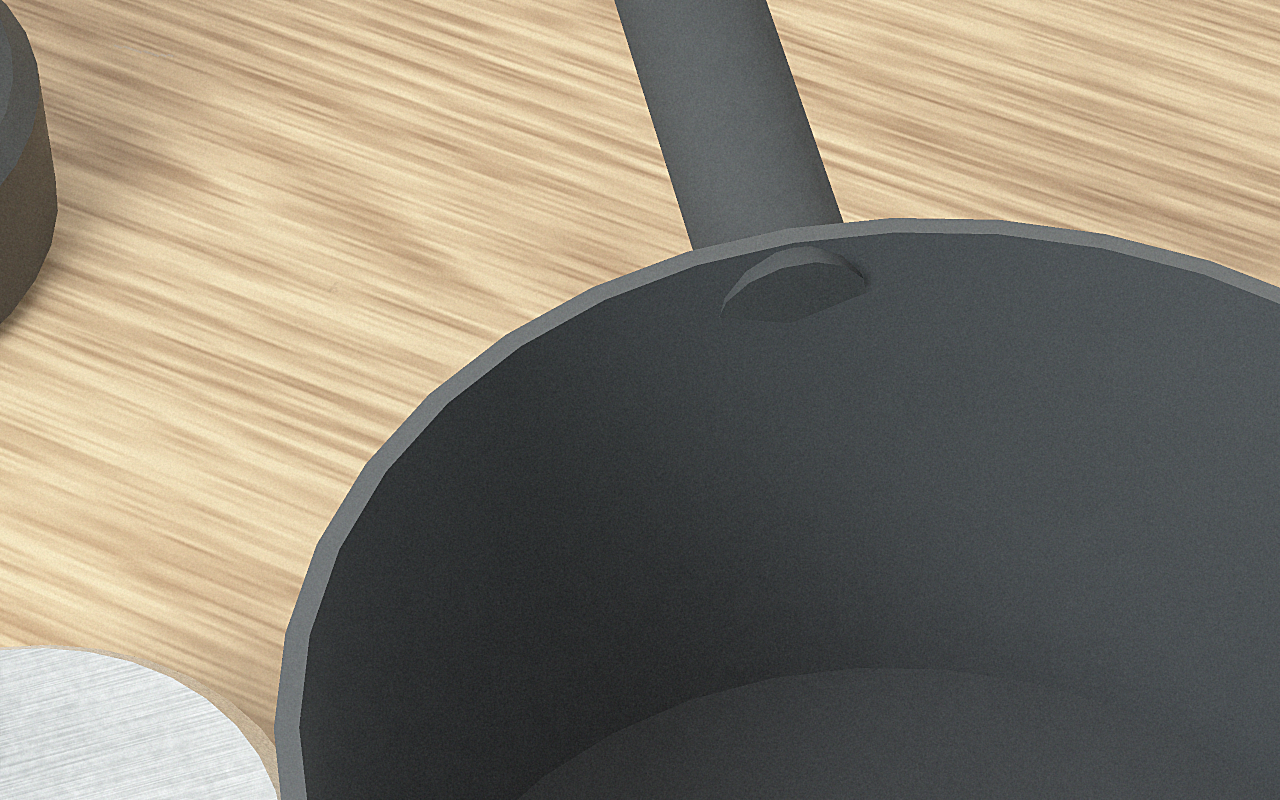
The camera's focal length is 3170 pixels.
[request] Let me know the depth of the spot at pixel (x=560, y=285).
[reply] The camera is 0.568 meters from the spot at pixel (x=560, y=285).
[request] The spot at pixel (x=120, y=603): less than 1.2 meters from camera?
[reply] Yes.
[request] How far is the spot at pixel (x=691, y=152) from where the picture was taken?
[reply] About 0.451 meters from the camera.
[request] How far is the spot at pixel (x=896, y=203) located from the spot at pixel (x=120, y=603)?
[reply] I'd say 0.164 meters.
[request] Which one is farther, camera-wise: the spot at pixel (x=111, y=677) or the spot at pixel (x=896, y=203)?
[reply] My answer is the spot at pixel (x=896, y=203).
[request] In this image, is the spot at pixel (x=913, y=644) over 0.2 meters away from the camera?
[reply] Yes.
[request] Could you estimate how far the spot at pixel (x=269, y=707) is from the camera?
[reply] Approximately 0.500 meters.
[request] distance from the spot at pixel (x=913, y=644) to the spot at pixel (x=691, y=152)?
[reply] Somewhere around 0.094 meters.
